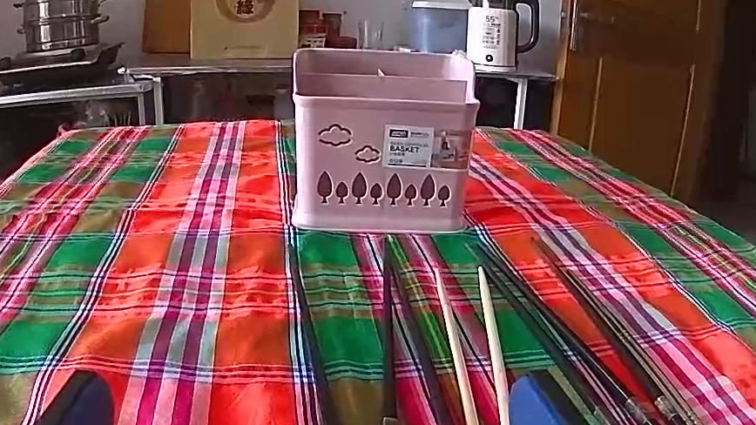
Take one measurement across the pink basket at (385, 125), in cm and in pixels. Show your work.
Actual size ≈ 13.8 cm
Opposite edges: (296, 139), (469, 142)
Size in the image = √((469 − 296)² + (142 − 139)²) = 173 px
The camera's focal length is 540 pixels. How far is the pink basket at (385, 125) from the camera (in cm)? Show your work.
Depth = focal length × actual size / size in the image = 540 × 13.8 / 173 = 43.1 cm
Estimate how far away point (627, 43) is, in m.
1.416
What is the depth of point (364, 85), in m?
0.441
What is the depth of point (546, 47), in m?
1.771
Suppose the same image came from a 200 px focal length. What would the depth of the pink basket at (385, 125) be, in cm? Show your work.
Depth = focal length × actual size / size in the image = 200 × 13.8 / 173 = 16.0 cm
